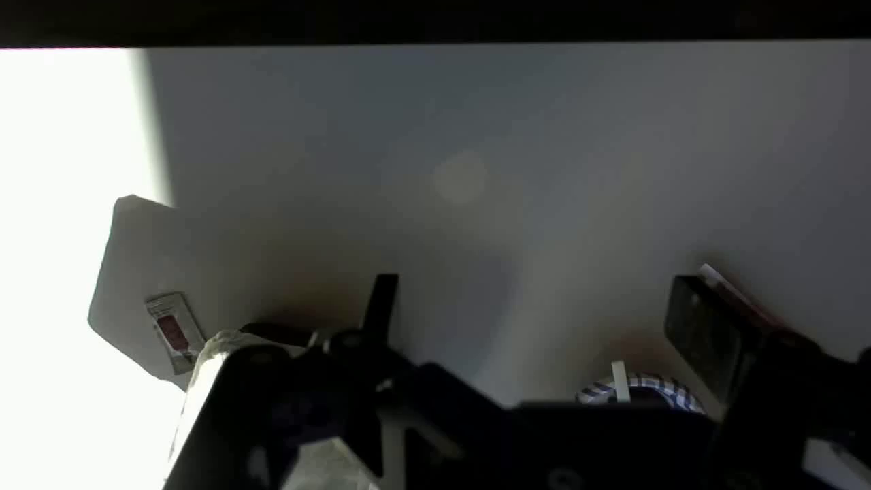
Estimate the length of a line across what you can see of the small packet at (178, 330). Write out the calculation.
Actual size ≈ 3.7 cm
Edges: (160, 339), (195, 323)
Size in pixels = √((195 - 160)² + (339 - 323)²) = 38 px
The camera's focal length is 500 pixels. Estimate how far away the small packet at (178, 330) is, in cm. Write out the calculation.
Depth = focal length × actual size / size in pixels = 500 × 3.7 / 38 = 48.7 cm
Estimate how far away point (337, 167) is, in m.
0.412
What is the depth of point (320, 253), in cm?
43.6
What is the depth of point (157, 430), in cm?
49.4
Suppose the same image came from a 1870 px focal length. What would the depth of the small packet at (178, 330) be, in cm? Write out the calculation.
Depth = focal length × actual size / size in pixels = 1870 × 3.7 / 38 = 182.1 cm
